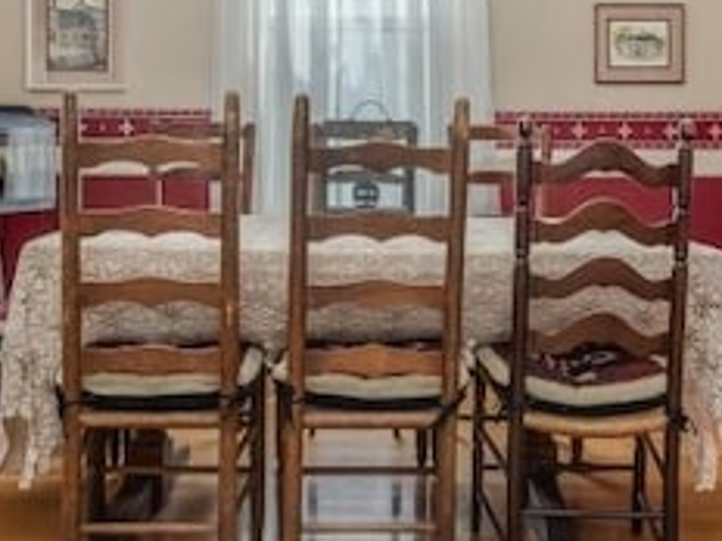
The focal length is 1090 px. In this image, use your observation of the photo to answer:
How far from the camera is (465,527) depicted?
3048 millimetres

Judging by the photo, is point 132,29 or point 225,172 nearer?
point 225,172

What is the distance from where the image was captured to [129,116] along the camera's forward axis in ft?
15.7

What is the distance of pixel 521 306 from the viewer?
7.91 ft

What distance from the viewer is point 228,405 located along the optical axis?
8.11 ft

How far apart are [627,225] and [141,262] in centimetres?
112

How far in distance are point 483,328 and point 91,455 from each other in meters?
1.02

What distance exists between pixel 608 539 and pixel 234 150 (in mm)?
1479

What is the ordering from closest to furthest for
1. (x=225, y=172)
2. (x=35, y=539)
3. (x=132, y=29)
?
(x=225, y=172) < (x=35, y=539) < (x=132, y=29)

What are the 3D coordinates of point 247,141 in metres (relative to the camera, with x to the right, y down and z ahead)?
(-0.39, -0.45, 3.75)

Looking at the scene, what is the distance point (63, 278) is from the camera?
2376 mm

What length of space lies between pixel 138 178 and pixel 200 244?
208 centimetres

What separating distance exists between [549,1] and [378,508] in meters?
2.58

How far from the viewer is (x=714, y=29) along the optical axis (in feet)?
15.7

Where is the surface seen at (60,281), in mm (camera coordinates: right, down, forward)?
(-684, 19, 2525)

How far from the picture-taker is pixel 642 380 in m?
2.50

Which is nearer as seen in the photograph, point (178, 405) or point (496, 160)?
point (178, 405)

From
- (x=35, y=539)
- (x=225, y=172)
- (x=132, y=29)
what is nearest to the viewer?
(x=225, y=172)

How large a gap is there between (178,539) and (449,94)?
2.41m

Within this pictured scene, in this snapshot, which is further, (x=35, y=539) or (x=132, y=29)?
(x=132, y=29)

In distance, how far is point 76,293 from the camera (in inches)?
94.2

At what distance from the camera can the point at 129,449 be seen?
318 centimetres

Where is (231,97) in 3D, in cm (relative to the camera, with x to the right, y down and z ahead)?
(-27, -36, 226)
